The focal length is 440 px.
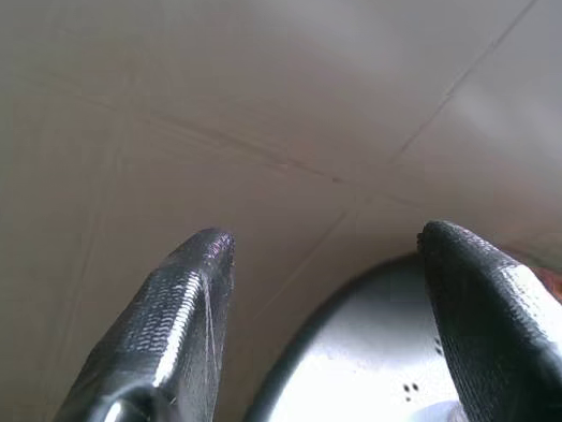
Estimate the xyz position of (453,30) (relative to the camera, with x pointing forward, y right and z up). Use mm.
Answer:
(239, 95, 100)

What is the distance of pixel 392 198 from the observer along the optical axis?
33.8 cm

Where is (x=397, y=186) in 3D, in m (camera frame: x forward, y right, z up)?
(0.328, 0.088, 0.019)

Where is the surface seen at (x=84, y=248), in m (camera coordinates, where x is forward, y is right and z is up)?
(0.366, -0.165, -0.031)

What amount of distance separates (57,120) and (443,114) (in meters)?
0.244

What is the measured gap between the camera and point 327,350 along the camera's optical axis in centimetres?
24.4

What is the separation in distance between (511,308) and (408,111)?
0.759ft

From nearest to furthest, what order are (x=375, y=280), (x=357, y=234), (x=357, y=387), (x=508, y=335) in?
(x=508, y=335), (x=357, y=387), (x=375, y=280), (x=357, y=234)

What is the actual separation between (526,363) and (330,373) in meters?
0.188

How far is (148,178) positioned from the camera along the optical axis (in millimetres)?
308

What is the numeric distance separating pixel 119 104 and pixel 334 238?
0.199m

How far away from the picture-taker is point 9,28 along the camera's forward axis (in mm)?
226

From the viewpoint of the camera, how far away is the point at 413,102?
0.895 ft

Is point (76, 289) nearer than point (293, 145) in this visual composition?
No

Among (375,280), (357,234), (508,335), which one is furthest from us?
(357,234)

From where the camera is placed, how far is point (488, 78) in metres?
0.264

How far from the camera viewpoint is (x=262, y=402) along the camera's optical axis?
8.44 inches

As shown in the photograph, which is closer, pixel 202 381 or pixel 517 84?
pixel 202 381

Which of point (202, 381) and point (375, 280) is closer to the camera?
point (202, 381)

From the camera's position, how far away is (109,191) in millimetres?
317

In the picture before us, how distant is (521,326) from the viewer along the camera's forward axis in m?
0.062

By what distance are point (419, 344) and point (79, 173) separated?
25.4cm

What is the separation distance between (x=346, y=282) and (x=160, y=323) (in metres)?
0.242
